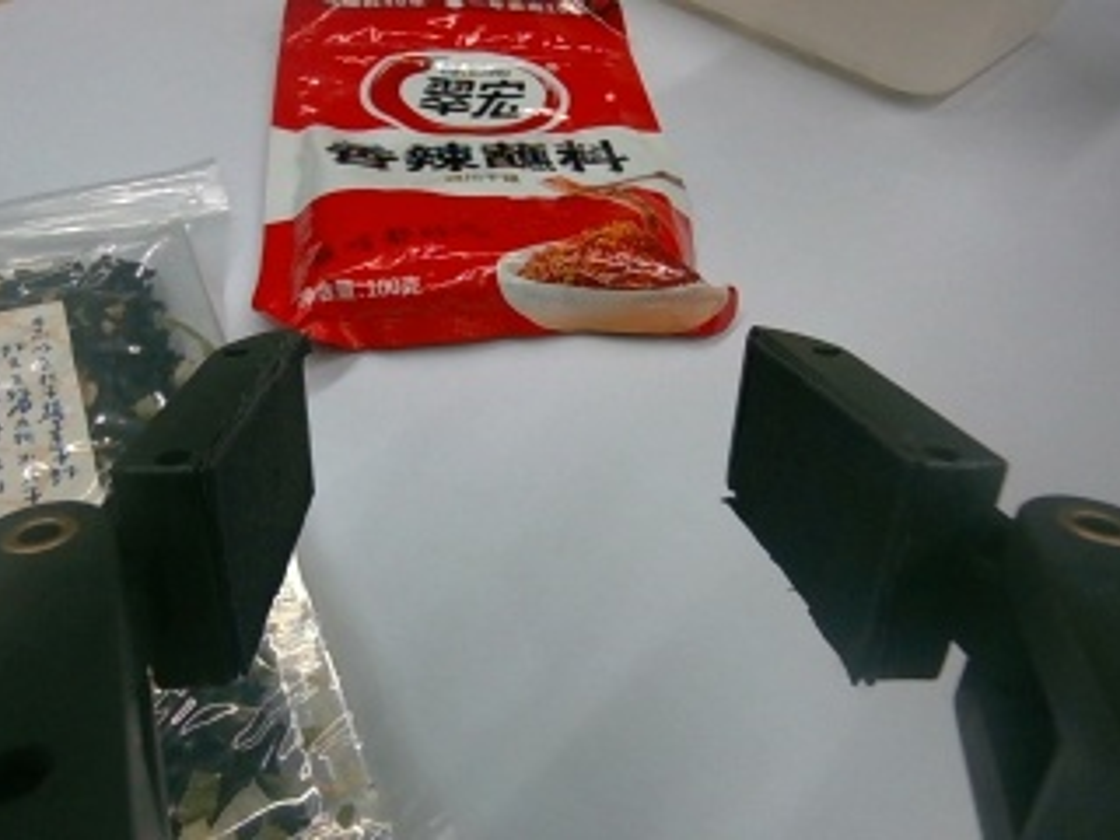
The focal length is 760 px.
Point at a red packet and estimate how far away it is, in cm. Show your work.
Pixel: (477, 166)
Opposite edges: (267, 175), (677, 175)
Apparent size = 677 - 267 = 410 px
Real size ≈ 15.3 cm
Distance = focal length · real size / apparent size = 760 · 15.3 / 410 = 28.4 cm
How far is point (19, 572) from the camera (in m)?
0.07
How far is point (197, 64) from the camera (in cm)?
33.3
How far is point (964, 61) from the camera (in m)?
0.32
